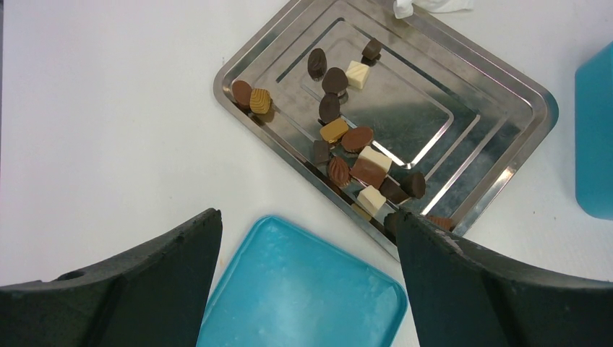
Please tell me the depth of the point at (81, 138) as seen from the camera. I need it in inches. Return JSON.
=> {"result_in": 16}
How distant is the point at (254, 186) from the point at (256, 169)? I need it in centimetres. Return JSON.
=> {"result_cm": 2}
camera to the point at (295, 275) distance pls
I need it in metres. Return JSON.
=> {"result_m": 0.34}
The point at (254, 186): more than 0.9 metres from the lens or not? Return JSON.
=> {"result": false}
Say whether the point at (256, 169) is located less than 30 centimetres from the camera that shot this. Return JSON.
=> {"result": false}
